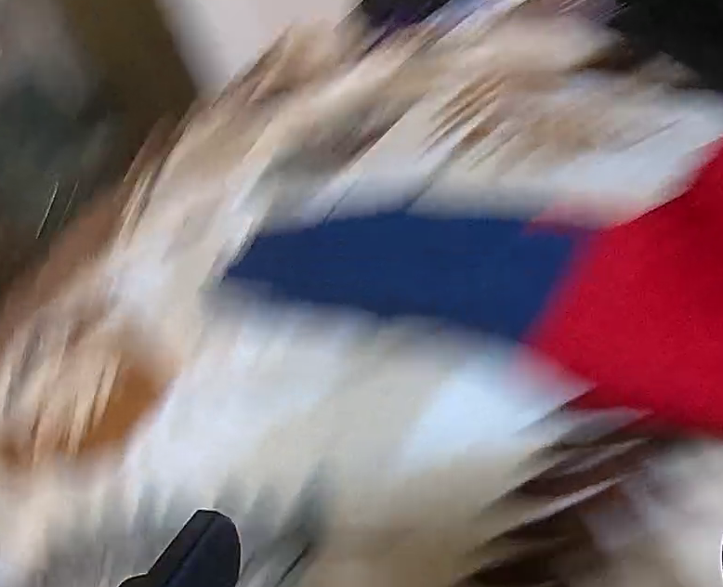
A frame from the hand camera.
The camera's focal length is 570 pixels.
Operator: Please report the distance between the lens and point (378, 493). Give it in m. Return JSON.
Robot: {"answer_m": 0.188}
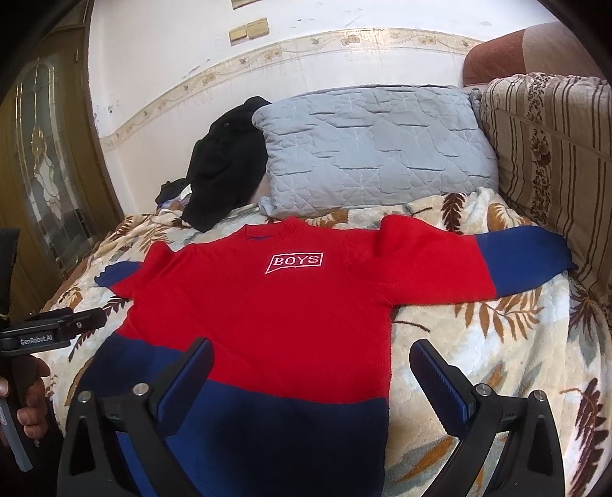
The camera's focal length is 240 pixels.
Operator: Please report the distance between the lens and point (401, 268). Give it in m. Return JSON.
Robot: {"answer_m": 0.277}
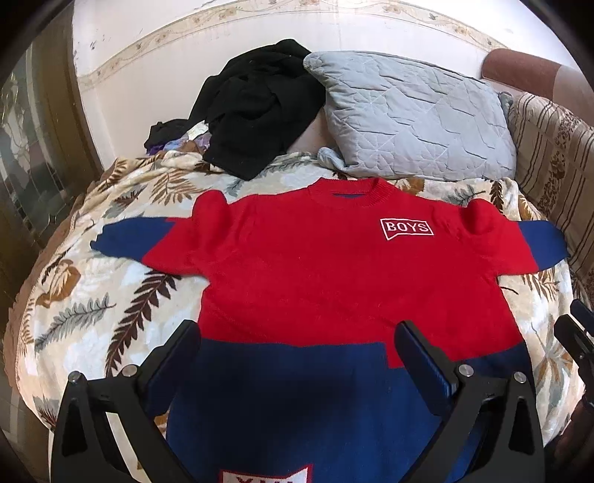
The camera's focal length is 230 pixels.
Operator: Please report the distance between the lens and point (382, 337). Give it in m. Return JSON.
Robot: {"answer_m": 0.211}
